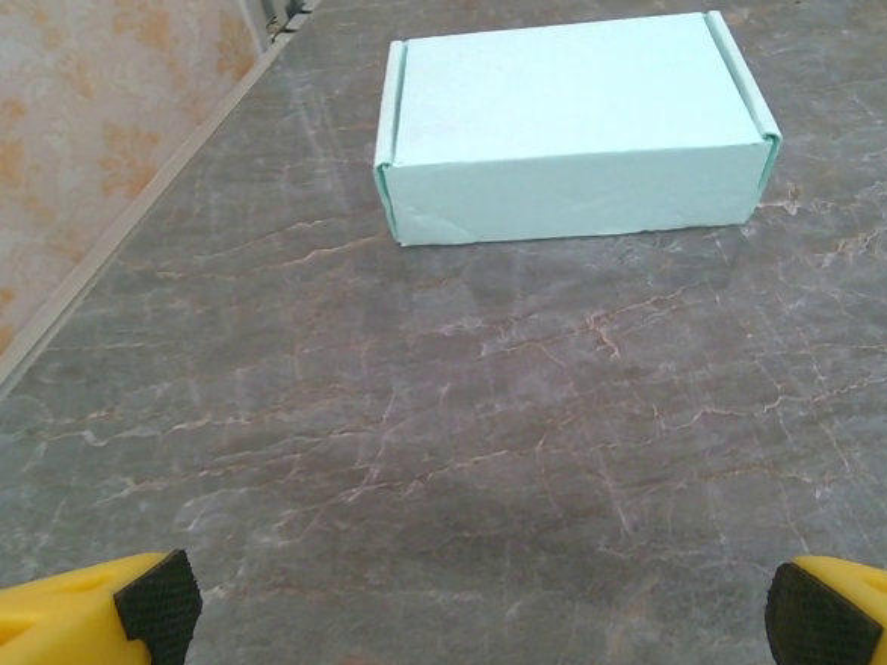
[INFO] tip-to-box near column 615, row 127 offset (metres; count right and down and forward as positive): (0.051, -0.054, 0.180)
